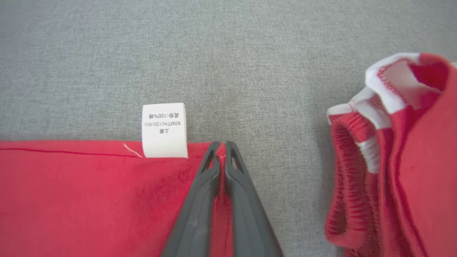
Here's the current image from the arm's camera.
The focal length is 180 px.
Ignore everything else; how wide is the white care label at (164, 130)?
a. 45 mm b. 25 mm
b
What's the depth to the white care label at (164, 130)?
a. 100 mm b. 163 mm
a
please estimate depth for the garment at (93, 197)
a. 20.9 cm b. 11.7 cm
b
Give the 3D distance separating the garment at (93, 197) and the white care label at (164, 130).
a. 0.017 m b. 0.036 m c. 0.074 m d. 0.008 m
c
